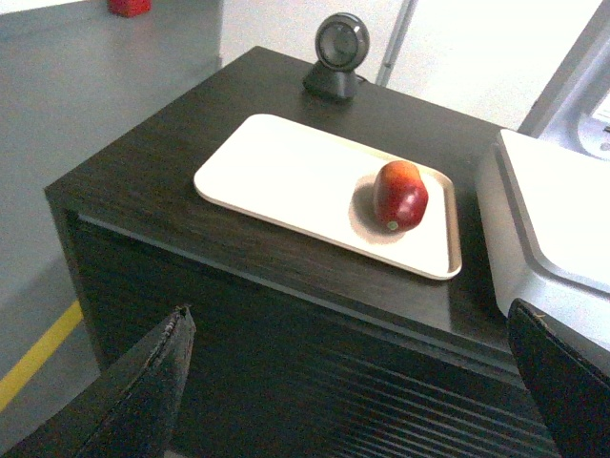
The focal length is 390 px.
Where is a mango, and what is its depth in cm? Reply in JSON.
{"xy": [398, 195], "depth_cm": 40.5}
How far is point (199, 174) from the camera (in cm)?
41.8
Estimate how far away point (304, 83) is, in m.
0.688
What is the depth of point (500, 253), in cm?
38.8
